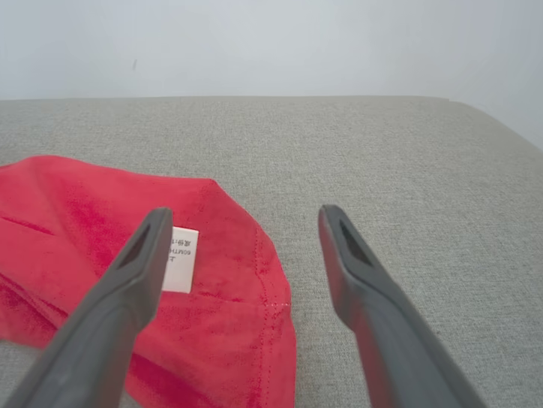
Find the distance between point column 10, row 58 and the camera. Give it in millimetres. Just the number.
575
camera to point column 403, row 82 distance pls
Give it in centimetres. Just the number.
63.8
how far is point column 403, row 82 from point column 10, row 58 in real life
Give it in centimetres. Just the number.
65.6
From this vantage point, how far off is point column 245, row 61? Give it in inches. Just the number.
23.8
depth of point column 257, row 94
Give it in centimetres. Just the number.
63.4
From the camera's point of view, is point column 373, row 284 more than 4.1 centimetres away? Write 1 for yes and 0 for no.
1
